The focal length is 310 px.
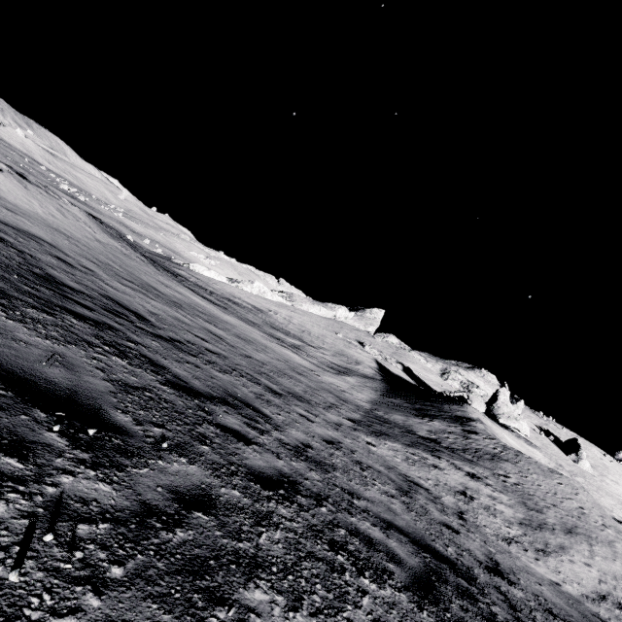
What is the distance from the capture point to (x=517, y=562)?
7.78m

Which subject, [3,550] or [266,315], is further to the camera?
[266,315]

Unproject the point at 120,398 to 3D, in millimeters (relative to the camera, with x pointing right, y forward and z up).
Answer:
(-2112, 3457, -978)

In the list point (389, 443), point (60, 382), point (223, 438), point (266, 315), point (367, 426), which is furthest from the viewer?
point (266, 315)

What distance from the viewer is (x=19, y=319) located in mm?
3721

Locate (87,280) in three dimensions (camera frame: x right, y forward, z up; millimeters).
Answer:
(-5850, 8156, 803)

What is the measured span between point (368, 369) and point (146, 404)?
28.1 metres

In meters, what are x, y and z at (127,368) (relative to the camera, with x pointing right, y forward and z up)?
(-2.57, 4.36, -0.81)

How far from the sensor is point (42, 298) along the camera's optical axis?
16.1ft

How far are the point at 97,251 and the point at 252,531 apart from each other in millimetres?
13758

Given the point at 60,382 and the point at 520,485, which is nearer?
the point at 60,382

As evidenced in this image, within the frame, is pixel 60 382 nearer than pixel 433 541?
Yes

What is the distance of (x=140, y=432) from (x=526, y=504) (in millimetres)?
14363

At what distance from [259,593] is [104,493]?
125 cm

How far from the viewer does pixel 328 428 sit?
8.92 meters

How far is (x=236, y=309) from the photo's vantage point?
24.2 m

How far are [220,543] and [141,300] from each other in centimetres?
892

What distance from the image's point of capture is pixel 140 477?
2463 millimetres

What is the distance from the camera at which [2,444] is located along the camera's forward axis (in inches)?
77.2

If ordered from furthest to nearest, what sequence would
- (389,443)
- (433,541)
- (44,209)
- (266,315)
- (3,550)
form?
(266,315), (44,209), (389,443), (433,541), (3,550)

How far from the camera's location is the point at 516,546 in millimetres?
8711

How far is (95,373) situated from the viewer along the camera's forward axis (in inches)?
144

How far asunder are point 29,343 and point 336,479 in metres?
4.96
